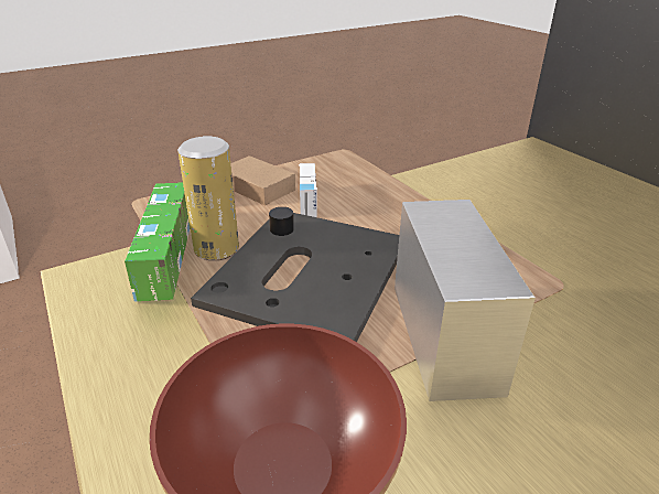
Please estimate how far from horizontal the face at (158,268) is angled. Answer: 90°
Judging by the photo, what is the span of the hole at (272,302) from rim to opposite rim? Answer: 1.4 centimetres
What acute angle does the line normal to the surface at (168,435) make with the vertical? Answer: 69°
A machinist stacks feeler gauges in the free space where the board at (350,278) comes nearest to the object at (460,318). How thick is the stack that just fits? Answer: 1.0 centimetres
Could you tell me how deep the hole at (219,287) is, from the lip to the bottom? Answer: 0.5 centimetres
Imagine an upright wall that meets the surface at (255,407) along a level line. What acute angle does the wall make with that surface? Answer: 54°
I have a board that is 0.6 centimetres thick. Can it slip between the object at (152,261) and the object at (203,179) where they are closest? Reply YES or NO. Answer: YES
